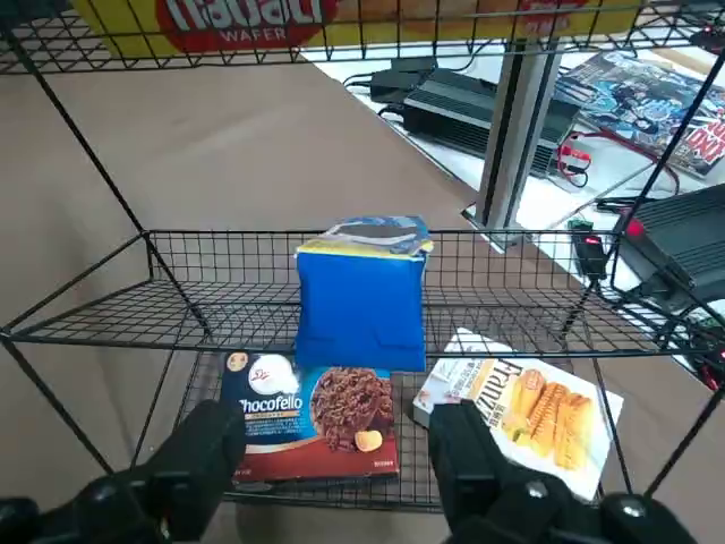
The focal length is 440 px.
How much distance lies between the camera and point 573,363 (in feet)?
1.483

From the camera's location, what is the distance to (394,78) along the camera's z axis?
0.812 m

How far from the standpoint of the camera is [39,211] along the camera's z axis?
25.89 inches

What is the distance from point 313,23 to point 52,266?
1.957 feet

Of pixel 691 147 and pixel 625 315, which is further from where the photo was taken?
pixel 691 147

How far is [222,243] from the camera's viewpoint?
0.596 metres

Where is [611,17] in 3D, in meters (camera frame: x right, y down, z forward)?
(0.083, -0.088, 0.147)

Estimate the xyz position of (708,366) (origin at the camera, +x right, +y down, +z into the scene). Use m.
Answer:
(0.355, 0.093, 0.450)

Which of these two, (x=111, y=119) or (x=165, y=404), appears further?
(x=111, y=119)

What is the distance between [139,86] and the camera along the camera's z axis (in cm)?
87.6

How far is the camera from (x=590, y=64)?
31.59 inches

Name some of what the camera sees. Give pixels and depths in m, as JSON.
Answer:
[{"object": "blue pack", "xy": [359, 306], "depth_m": 0.188}, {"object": "white box", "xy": [530, 414], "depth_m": 0.377}, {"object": "yellow wafer pack", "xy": [374, 22], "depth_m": 0.149}, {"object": "chocolate box", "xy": [310, 423], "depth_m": 0.371}]

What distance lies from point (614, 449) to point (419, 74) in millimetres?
695

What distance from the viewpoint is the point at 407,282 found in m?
0.183

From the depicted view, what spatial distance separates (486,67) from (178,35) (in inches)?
31.08

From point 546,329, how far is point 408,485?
0.224 metres

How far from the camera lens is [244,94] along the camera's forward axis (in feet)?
2.733

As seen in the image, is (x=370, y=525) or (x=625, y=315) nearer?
(x=370, y=525)
